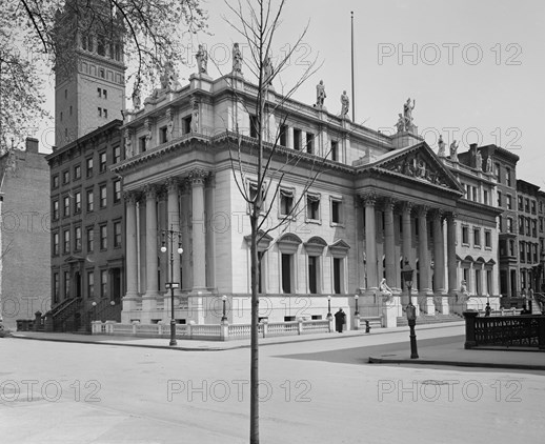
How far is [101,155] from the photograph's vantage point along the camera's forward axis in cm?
5270

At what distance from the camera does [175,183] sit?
41950 mm

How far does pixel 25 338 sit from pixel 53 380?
30469 mm

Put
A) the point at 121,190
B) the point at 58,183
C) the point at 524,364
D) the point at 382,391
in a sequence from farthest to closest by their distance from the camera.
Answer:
the point at 58,183 > the point at 121,190 > the point at 524,364 > the point at 382,391

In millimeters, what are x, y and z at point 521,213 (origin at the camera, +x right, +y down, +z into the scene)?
(31321, -1130, 80035)

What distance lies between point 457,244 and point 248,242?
31884 mm

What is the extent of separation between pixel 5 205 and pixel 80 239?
1281 cm

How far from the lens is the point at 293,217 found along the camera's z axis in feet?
29.6

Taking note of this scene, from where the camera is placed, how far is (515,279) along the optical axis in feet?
249

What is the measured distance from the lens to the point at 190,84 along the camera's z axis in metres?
41.7

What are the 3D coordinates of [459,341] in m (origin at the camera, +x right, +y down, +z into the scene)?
(8.48, 5.42, 28.94)

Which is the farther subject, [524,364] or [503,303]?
[503,303]

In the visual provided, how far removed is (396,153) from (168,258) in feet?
66.8

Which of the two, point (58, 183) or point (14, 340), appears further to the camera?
point (58, 183)

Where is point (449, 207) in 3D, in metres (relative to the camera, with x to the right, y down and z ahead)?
(16.59, -1.33, 59.48)

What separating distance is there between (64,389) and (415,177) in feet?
143

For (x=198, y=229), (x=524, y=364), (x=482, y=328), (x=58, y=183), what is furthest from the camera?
(x=58, y=183)

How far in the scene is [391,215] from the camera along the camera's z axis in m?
51.5

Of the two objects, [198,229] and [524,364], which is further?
[198,229]

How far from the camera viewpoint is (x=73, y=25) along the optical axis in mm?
10030

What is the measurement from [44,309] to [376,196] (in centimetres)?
3754

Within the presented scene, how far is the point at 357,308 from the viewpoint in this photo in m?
48.3

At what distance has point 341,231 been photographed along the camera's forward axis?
48875 mm
